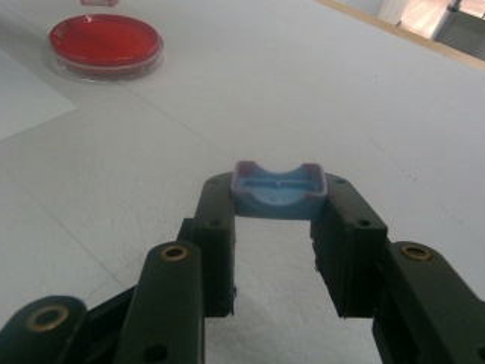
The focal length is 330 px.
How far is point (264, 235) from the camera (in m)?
0.16
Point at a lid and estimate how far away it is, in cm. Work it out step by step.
Pixel: (97, 40)
Edges: (50, 40), (159, 40)
Size in the image = 159 − 50 = 109 px
Actual size ≈ 7.4 cm
Distance from the camera = focal length × actual size ÷ size in the image = 330 × 7.4 ÷ 109 = 22.4 cm
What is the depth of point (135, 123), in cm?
20.2
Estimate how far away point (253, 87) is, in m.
0.25
